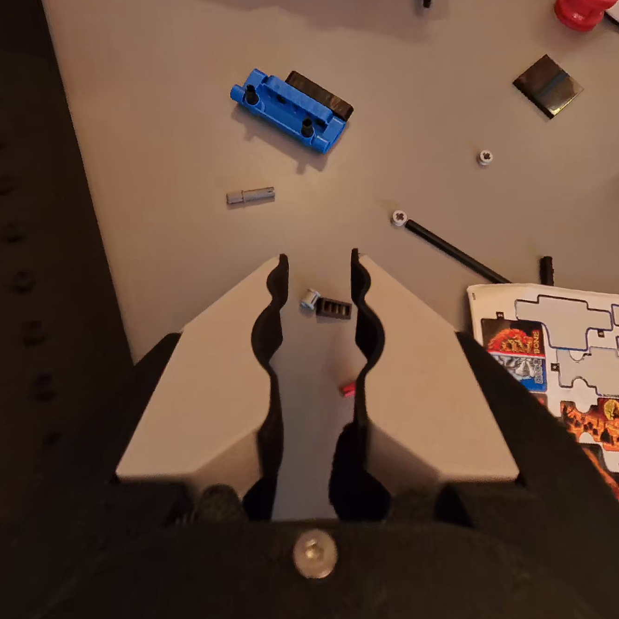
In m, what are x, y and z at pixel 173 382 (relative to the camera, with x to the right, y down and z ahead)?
(-0.029, 0.015, 0.081)

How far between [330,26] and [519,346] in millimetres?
208

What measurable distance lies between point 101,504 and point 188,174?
163 millimetres

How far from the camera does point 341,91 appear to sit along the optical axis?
0.206 metres

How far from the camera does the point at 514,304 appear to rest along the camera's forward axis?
0.592 feet

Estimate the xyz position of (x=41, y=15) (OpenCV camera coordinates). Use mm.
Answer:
(-139, -153, 191)

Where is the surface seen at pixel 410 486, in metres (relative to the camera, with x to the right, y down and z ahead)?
(0.018, 0.032, 0.069)

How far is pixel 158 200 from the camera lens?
183 millimetres

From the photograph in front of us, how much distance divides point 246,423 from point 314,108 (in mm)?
175

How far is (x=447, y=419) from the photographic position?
73mm

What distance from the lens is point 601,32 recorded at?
234 mm

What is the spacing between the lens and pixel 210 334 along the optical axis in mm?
93

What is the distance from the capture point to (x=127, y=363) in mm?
161

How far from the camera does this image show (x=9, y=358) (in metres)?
0.144

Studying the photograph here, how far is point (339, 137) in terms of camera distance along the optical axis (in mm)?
200

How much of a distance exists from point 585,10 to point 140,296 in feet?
1.023
